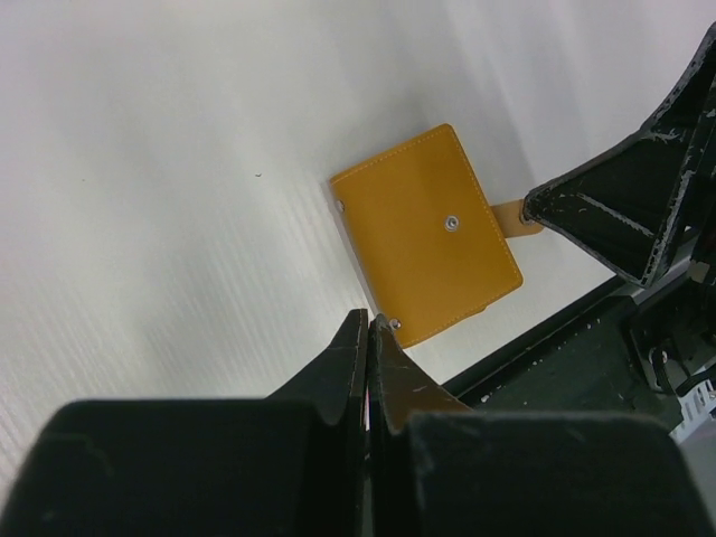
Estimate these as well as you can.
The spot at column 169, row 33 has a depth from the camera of 9 inches.
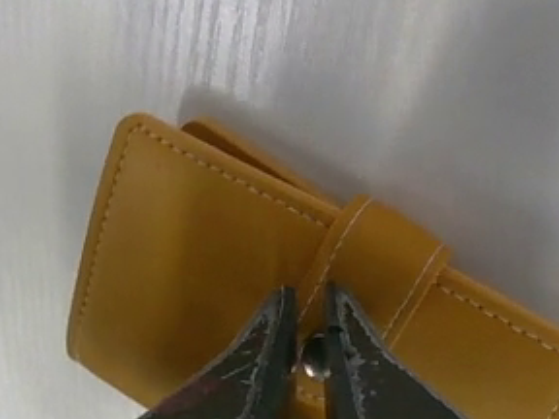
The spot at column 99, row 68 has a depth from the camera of 7 inches.
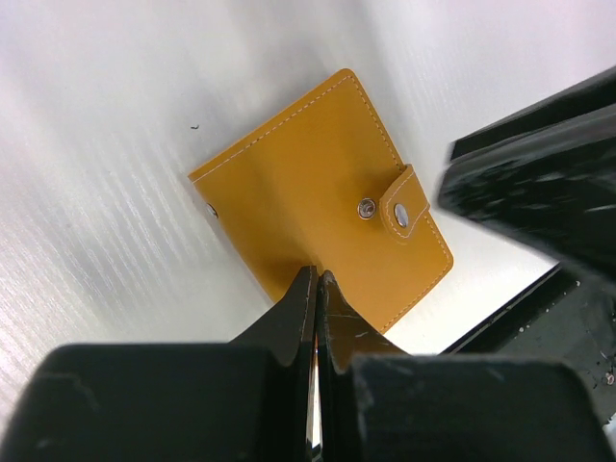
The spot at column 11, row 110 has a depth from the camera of 5 inches.
